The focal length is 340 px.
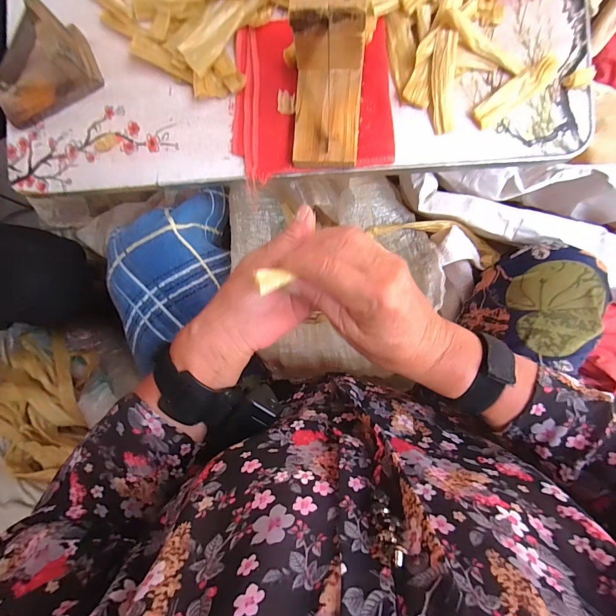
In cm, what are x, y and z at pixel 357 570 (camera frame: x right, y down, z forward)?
(2.3, 12.0, 15.4)

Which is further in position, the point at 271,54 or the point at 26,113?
the point at 26,113

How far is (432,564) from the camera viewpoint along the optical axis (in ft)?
0.495

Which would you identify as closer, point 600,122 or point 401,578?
point 401,578

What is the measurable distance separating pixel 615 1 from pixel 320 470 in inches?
30.75

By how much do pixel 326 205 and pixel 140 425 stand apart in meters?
0.333

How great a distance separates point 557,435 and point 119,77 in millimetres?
536

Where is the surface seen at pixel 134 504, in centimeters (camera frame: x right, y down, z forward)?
(-13.0, 14.8, 25.8)

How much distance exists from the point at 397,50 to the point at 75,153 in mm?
359

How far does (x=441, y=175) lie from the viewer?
460mm

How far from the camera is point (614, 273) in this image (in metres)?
0.411

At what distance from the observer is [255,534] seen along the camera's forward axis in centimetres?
16.9

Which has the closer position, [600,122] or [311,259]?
[311,259]

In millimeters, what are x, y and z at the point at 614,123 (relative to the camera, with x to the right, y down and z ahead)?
(399, -240, 440)

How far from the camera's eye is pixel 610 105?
0.470 metres

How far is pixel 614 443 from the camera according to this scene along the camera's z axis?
0.224m

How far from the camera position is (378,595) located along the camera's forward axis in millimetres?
144

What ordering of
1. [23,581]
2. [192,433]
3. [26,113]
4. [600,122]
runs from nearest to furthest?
[23,581] → [192,433] → [26,113] → [600,122]

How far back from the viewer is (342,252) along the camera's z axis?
22.4 centimetres

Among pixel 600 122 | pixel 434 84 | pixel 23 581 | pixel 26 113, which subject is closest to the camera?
pixel 23 581

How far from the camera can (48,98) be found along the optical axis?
1.252 ft

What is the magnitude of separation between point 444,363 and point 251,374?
0.832 feet

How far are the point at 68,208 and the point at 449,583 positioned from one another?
738 mm
